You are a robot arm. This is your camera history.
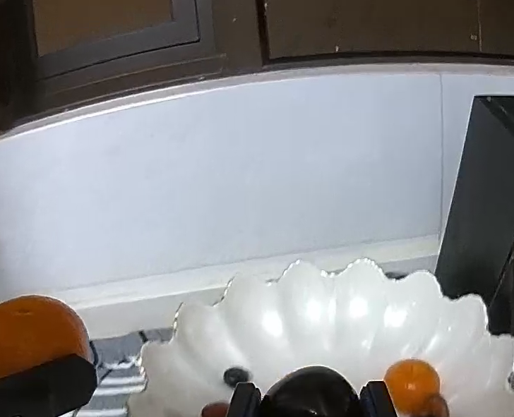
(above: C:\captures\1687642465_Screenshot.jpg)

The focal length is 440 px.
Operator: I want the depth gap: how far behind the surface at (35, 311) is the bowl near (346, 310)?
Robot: 260 mm.
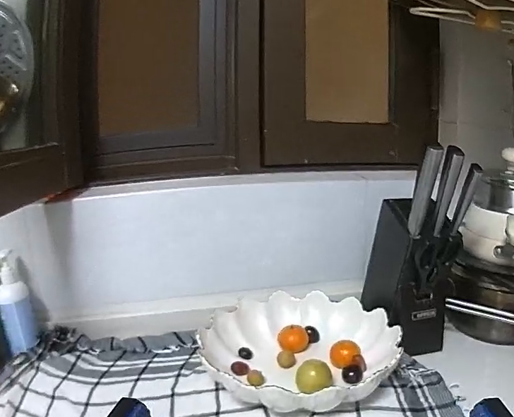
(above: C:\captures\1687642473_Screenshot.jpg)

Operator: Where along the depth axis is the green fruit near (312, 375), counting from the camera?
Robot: 516 mm.
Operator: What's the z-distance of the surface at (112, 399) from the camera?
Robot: 539 mm.
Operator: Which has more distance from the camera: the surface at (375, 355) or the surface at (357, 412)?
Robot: The surface at (375, 355).
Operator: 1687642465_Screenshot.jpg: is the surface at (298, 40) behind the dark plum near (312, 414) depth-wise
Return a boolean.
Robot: True
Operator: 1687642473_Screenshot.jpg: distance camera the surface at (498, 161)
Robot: 768 mm.
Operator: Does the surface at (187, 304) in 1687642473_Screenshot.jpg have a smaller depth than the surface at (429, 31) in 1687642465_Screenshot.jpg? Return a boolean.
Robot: False
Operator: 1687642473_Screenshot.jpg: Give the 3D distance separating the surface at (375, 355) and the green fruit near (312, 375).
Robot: 117 mm.
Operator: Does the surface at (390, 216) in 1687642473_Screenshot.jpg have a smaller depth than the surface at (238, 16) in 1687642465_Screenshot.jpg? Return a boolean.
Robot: False
